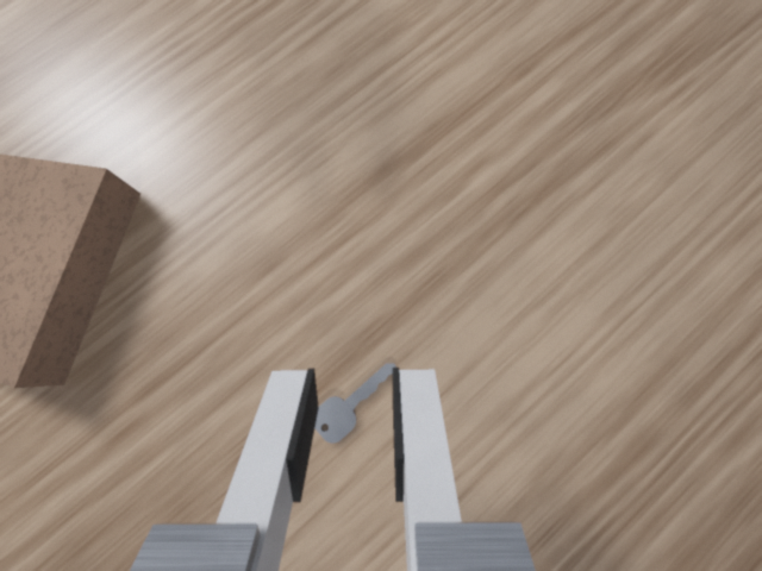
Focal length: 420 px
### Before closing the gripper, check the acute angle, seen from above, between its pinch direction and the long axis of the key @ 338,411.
41°

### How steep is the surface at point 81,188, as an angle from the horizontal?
17°

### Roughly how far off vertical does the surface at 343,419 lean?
90°

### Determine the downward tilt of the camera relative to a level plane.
79°

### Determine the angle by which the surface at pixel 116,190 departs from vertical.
0°

